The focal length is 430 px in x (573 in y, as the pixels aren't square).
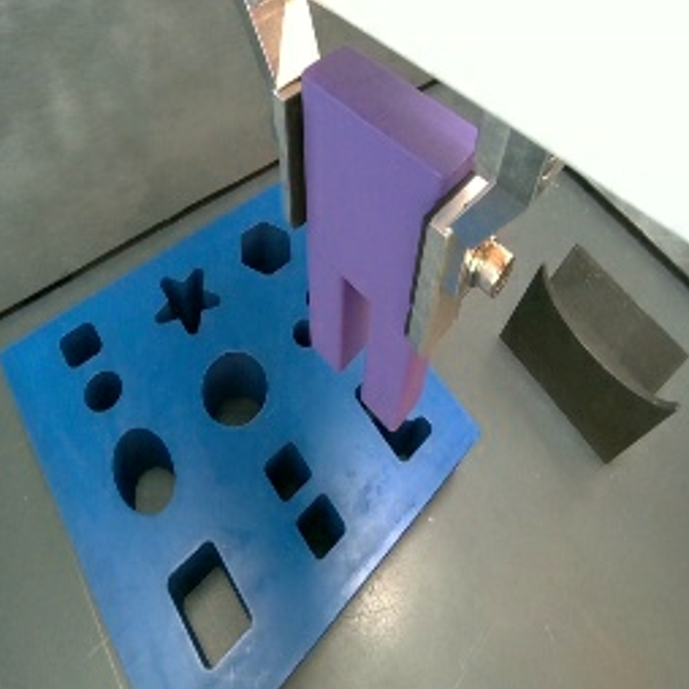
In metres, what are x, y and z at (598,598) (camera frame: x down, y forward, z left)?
(0.138, 0.308, -0.184)

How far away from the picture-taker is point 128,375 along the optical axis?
0.27 metres

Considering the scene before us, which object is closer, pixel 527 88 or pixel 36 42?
pixel 527 88

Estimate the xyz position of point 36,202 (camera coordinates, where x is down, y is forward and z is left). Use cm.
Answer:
(-8.5, 33.1, 24.5)

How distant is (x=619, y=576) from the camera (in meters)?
0.32

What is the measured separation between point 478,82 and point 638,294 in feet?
1.55

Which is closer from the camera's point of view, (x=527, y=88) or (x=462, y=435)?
(x=527, y=88)

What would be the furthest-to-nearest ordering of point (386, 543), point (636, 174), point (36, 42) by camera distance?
point (36, 42) > point (386, 543) > point (636, 174)

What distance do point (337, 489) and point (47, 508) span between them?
19.6 cm

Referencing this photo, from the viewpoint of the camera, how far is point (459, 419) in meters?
0.30

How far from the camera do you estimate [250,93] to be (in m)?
0.42

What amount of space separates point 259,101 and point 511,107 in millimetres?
401

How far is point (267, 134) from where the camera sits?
1.427 feet

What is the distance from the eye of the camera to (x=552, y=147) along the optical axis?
0.236ft

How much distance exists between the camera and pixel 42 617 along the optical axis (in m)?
0.25

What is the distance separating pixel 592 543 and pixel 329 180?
1.019 ft

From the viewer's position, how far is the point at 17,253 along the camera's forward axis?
0.33 meters

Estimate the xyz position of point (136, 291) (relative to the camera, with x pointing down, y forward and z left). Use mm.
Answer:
(-28, 301, 149)

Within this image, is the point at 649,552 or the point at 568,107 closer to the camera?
the point at 568,107

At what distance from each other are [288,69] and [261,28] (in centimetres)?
1.3

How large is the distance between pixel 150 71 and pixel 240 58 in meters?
0.09

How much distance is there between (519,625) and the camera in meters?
0.29

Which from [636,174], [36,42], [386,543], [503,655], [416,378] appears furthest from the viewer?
[36,42]
